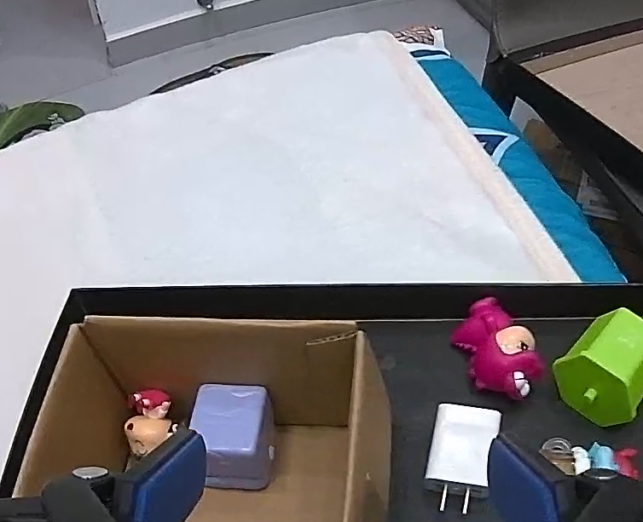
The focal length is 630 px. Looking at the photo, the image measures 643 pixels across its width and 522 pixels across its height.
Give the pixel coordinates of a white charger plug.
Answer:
(461, 448)

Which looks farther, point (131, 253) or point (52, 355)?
point (131, 253)

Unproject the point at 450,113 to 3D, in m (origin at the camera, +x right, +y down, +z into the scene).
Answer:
(0.109, -0.126, 0.526)

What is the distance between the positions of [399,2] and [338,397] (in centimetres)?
146.9

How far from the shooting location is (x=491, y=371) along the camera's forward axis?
350mm

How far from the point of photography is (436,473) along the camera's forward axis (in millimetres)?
322

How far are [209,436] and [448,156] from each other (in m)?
0.297

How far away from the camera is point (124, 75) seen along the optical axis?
4.793ft

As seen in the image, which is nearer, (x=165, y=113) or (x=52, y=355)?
(x=52, y=355)

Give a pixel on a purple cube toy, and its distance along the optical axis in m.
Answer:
(234,435), 0.315 m

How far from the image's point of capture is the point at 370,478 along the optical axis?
0.266 metres

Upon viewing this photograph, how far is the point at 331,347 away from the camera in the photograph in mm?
312

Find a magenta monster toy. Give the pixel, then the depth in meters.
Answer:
(502,356), 0.347 meters

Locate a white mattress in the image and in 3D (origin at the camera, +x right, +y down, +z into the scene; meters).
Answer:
(199, 205), at (-0.096, -0.044, 0.498)

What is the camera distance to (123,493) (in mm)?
93

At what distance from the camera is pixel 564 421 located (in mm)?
349

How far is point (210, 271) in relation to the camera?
454 mm

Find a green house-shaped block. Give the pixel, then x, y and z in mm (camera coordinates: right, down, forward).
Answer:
(613, 367), at (157, 56, 314)

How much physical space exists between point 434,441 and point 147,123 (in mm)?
404

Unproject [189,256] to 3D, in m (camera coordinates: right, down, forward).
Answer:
(-0.097, -0.004, 0.466)

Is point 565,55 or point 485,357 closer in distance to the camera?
point 485,357

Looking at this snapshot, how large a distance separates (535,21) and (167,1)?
105.1 centimetres
